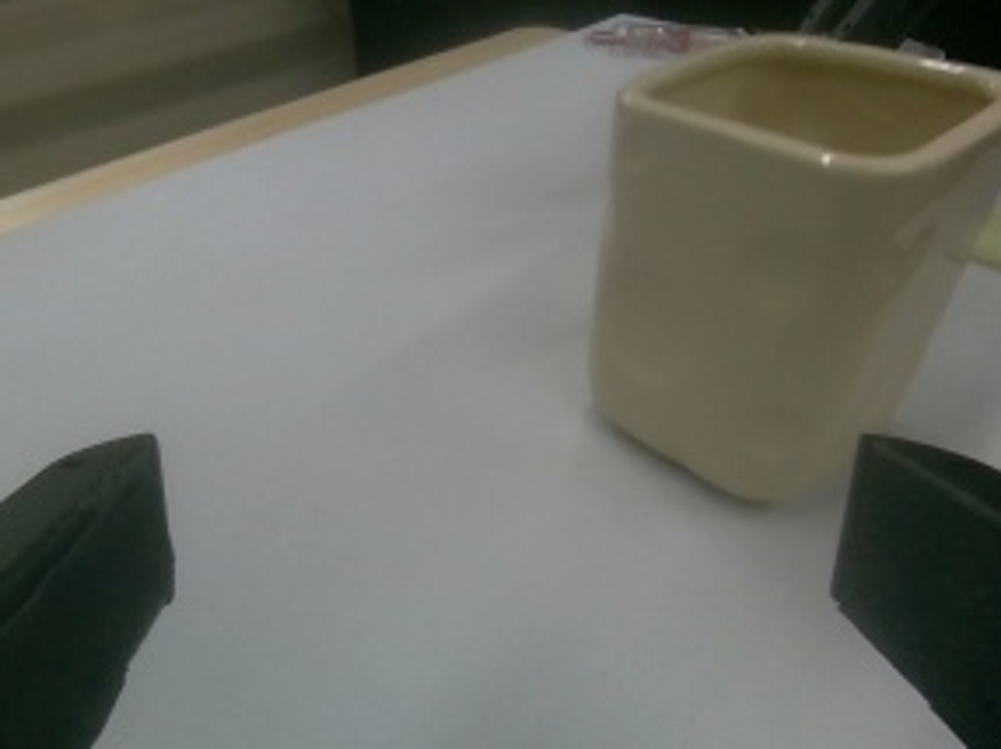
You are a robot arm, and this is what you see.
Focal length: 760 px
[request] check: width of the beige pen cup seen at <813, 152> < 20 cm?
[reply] yes
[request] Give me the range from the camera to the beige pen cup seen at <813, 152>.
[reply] 16.1 cm
